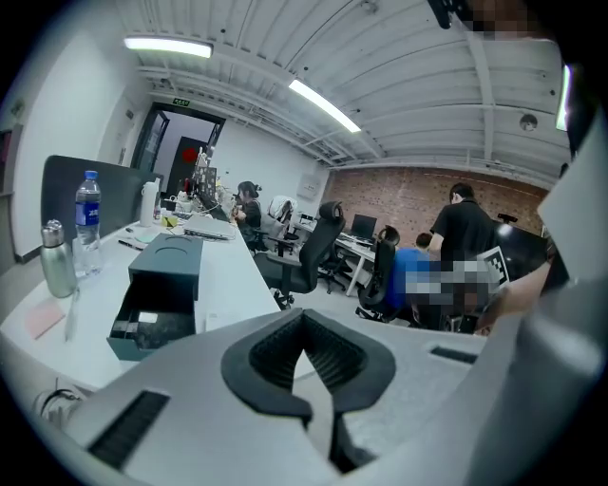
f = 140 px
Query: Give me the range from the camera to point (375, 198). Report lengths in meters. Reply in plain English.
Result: From the viewpoint of this photo, point (375, 198) is 2.672 m away.
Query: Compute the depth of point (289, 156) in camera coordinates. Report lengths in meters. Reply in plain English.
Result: Along the camera's viewing axis, point (289, 156) is 3.401 m out.
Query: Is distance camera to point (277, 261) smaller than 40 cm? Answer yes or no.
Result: no
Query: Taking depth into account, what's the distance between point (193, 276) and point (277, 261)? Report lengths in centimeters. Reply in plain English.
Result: The 3D distance between point (193, 276) and point (277, 261) comes to 63.3 cm.
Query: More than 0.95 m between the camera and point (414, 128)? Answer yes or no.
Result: yes
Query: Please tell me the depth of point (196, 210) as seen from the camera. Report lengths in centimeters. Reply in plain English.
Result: The distance from the camera to point (196, 210) is 111.9 cm.
